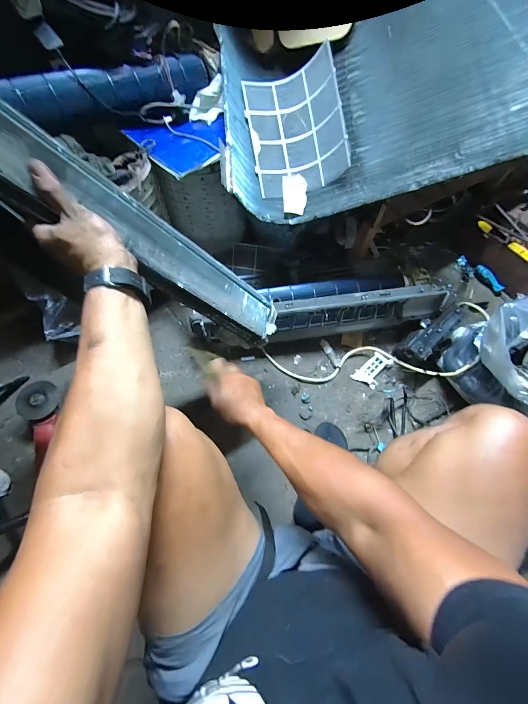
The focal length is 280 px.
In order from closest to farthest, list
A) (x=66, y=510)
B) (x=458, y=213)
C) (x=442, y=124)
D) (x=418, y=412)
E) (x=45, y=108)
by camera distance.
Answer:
(x=66, y=510)
(x=45, y=108)
(x=442, y=124)
(x=418, y=412)
(x=458, y=213)

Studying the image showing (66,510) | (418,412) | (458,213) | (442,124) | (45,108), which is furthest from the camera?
(458,213)

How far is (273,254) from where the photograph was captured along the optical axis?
90.7 cm

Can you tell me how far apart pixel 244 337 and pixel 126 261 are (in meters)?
0.28

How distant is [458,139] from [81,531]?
0.88m

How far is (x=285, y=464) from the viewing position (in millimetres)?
402

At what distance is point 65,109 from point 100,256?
0.51 metres

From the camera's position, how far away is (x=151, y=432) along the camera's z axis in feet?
0.90

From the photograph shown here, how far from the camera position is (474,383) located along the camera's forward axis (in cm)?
73.0

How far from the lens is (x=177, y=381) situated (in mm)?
854

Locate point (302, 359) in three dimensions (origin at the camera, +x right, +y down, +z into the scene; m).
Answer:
(0.120, 0.025, 0.882)

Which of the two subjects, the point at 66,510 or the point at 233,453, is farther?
the point at 233,453

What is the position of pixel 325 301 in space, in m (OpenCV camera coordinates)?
(0.168, -0.137, 0.772)

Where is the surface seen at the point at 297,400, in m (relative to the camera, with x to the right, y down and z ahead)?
(0.100, 0.144, 0.838)

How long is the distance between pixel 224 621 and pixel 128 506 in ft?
0.77

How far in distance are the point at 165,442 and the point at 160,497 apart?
0.181 feet

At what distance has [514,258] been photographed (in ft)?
3.01

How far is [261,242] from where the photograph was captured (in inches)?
36.79

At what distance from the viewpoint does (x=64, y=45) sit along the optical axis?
1.782 ft

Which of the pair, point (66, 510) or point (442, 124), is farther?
point (442, 124)

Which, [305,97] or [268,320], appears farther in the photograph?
[305,97]

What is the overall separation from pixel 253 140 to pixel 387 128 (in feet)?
1.03

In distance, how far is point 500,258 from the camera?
3.097ft
